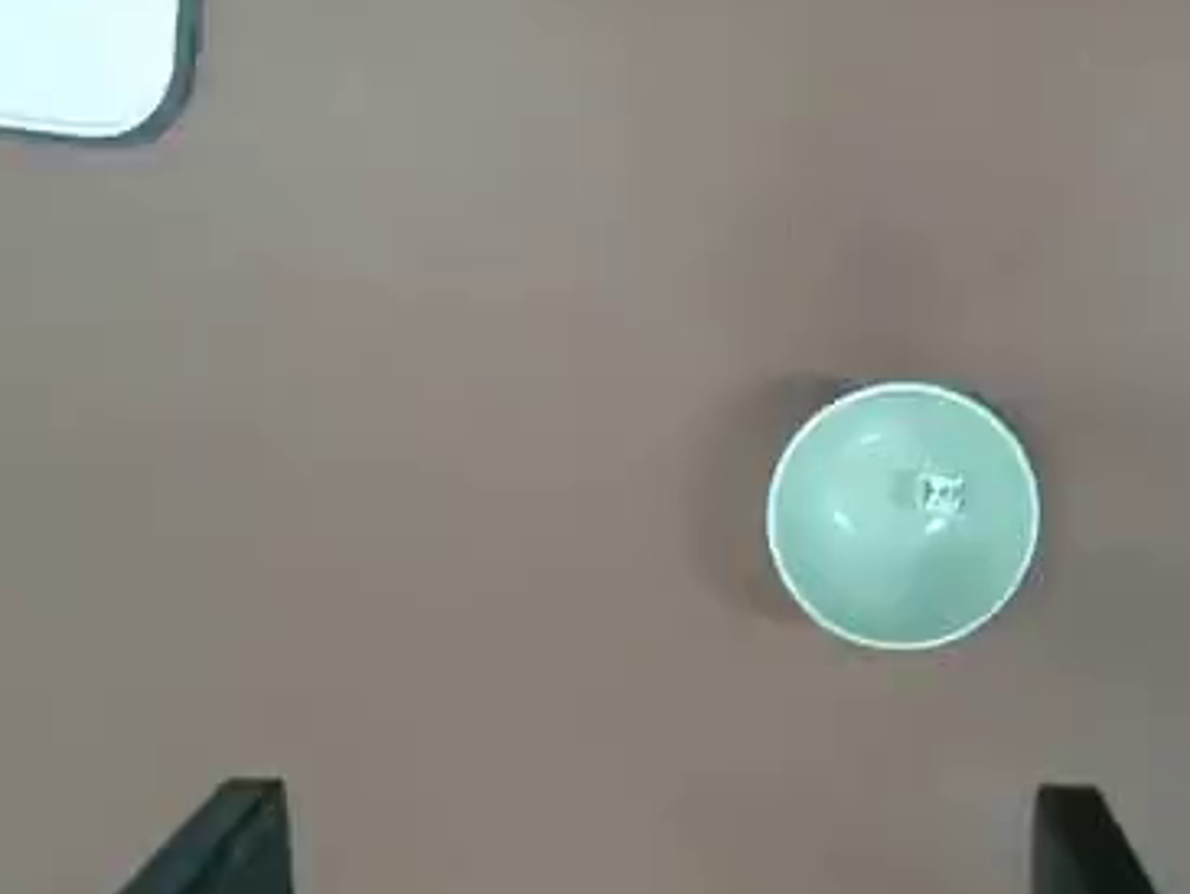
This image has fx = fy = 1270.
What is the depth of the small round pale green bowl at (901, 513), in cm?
58.1
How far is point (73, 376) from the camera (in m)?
0.614
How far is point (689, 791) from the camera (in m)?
0.633
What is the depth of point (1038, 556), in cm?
61.8
